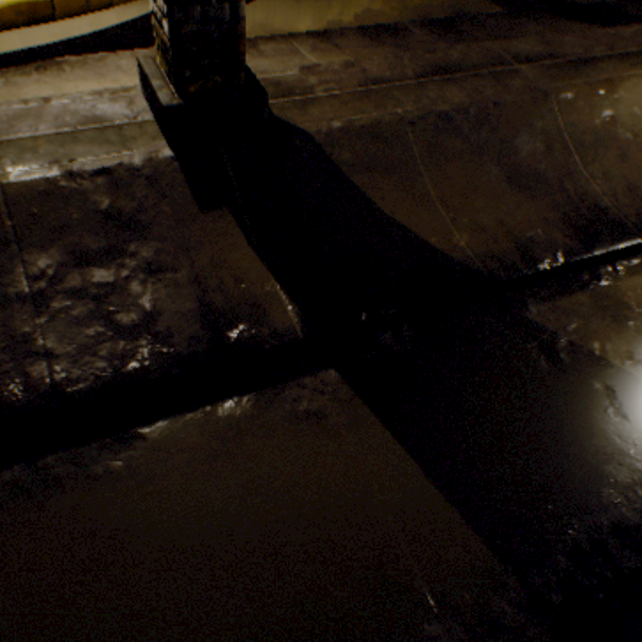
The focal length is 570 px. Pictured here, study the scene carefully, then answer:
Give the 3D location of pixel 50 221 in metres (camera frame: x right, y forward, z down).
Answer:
(-1.46, 3.09, -0.52)

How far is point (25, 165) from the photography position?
3.18 meters

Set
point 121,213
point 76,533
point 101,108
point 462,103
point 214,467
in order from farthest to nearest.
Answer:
point 462,103 > point 101,108 > point 121,213 > point 214,467 > point 76,533

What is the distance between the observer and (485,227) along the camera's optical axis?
3.76 m

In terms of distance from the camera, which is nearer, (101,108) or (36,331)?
(36,331)

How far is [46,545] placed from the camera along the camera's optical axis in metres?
2.28

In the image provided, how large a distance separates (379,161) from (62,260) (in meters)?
2.03

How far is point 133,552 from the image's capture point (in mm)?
2303

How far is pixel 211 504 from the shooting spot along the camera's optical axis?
97.5 inches

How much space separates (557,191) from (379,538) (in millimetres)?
2821

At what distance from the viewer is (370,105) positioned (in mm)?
3981

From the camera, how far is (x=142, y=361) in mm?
2805

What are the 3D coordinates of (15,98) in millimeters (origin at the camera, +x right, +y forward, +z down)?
(-2169, 4124, -1551)

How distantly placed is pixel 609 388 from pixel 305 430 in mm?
1738

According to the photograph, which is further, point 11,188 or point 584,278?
point 584,278

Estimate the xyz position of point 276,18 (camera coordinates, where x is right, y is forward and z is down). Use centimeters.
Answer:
(-45, 589, -296)

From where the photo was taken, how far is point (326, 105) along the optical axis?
12.9 ft

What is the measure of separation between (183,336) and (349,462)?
1.07m

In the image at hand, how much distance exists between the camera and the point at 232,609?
2193mm

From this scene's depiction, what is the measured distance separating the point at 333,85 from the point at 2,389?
9.57 ft

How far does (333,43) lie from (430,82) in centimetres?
146

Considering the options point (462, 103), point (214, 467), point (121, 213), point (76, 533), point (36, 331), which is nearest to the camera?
point (76, 533)
